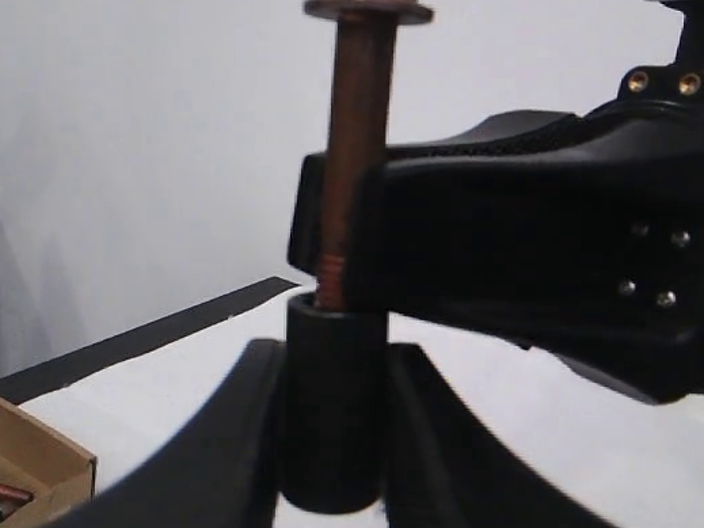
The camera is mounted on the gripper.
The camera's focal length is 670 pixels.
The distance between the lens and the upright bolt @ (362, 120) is 102 millimetres.
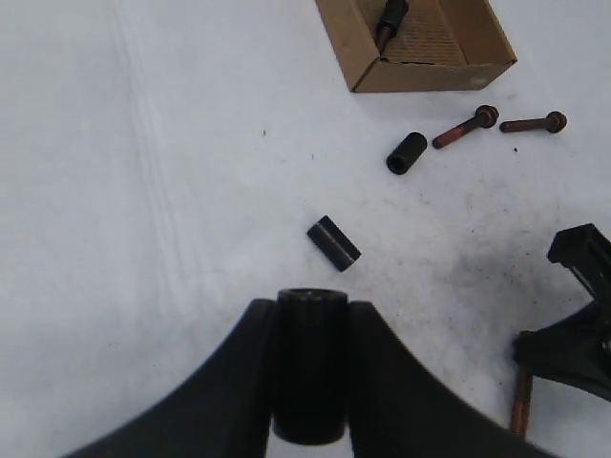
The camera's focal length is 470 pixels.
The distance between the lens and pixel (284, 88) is 346 millimetres.
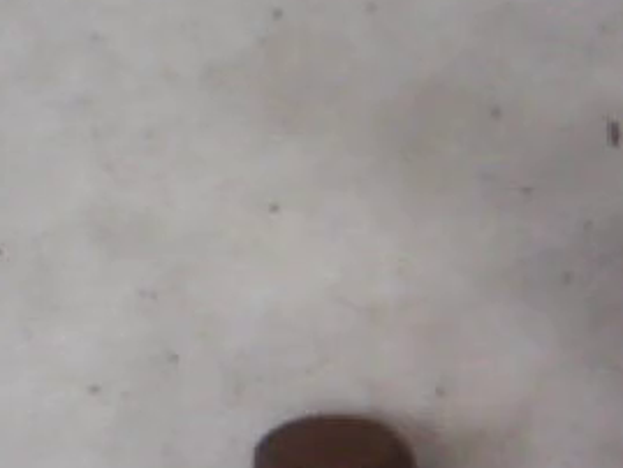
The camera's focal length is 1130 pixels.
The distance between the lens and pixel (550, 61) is 98 millimetres.
